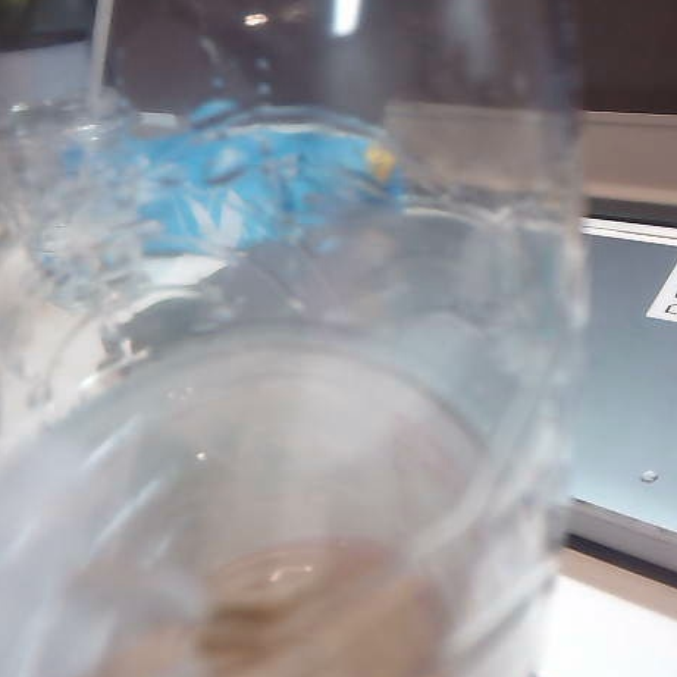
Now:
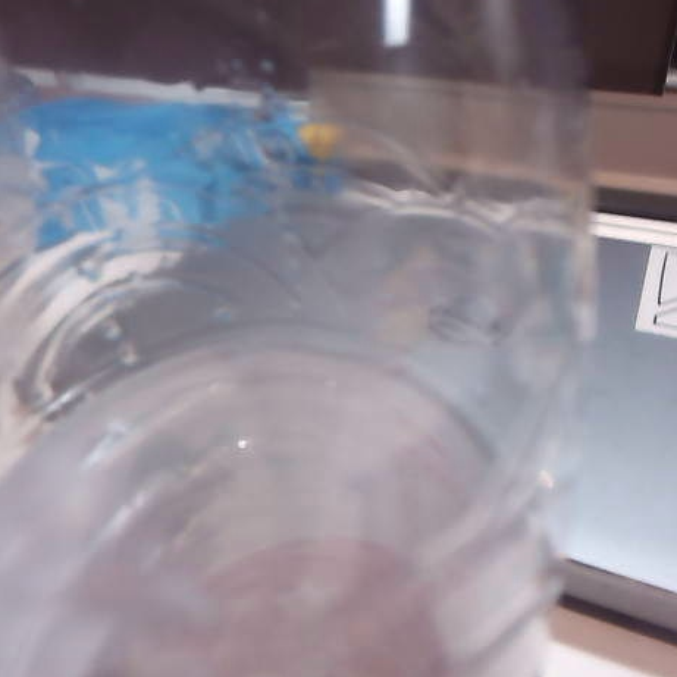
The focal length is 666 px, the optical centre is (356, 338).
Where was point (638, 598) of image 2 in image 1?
[590, 522]
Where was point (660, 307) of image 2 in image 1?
[676, 299]
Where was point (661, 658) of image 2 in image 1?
[614, 580]
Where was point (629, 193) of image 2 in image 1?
out of view
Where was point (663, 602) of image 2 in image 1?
[611, 525]
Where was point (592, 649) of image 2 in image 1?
[552, 569]
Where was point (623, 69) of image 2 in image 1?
out of view
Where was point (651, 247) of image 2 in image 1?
out of view
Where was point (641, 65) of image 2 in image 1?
out of view
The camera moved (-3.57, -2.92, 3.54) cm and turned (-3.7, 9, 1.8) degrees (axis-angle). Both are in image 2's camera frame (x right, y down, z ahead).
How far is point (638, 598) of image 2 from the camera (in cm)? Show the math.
Same point in image 1: (590, 522)
Lens distortion: small
Corrected for the turn = (590, 522) rotated by (3.7, -9, -1.8) degrees = (480, 464)
Disparity in x = 480 - 638 = -158 px
Pixels from centre = 480 - 356 = 124 px
Depth = (focal length * move right - pixels from centre * move ahead) / disparity = (666 * (-3.57) - 124 * 3.54) / (-158) = (-2377.62 - 438.96) / (-158) = -2816.58 / (-158) = 17.8 cm
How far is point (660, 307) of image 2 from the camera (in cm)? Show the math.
Same point in image 1: (676, 299)
Lens distortion: small
Corrected for the turn = (676, 299) rotated by (3.7, -9, -1.8) degrees = (555, 251)
Disparity in x = 555 - 660 = -105 px
Pixels from centre = 555 - 356 = 199 px
Depth = (focal length * move right - pixels from centre * move ahead) / disparity = (666 * (-3.57) - 199 * 3.54) / (-105) = (-2377.62 - 704.46) / (-105) = -3082.08 / (-105) = 29.4 cm
